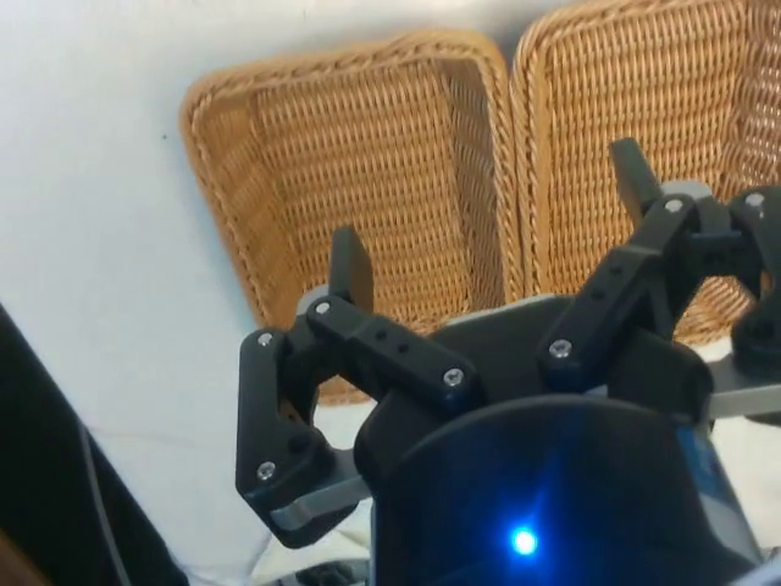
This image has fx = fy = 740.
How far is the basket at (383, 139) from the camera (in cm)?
47.5
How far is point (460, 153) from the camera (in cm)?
51.2
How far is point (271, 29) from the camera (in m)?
0.47
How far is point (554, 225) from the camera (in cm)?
56.3
